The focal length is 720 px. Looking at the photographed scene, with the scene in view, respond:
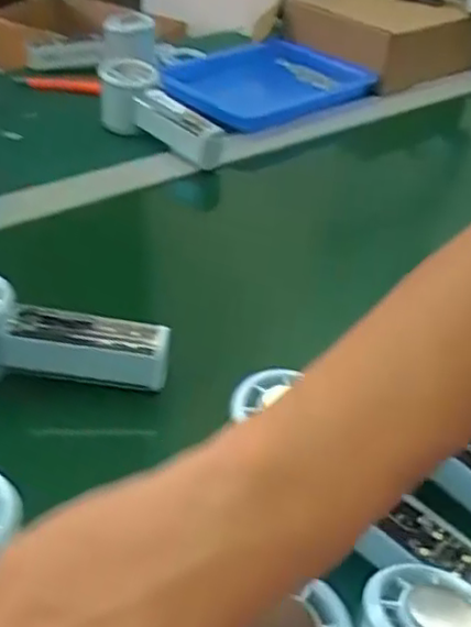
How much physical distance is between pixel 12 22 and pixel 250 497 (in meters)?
1.233

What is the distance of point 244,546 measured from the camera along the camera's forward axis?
0.640 feet

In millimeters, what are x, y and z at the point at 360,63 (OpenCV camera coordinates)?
(151, -303, 875)

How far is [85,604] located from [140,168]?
516mm

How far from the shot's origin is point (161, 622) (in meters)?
0.190

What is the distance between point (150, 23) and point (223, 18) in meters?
1.181

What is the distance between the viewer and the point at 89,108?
2.544ft

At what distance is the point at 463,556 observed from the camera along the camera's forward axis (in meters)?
0.332

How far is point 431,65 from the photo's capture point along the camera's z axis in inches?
35.49

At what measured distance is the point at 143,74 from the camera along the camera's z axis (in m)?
0.693

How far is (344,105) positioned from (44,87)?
12.82 inches

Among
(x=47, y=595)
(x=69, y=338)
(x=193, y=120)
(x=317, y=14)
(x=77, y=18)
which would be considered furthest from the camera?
(x=77, y=18)

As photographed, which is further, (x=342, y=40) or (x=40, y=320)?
(x=342, y=40)

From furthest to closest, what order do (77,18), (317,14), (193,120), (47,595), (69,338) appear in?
(77,18)
(317,14)
(193,120)
(69,338)
(47,595)

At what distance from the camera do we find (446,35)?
88.0 cm

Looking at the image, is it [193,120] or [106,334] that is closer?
[106,334]

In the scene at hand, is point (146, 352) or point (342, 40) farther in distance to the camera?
point (342, 40)

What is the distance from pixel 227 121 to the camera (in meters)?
0.727

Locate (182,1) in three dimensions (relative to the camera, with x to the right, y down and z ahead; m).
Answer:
(-0.138, -0.804, 1.863)

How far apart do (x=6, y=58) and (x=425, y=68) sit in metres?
0.779

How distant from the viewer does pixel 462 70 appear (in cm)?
92.7

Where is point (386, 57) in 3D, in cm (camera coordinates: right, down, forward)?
(17.9, -30.3, 85.8)
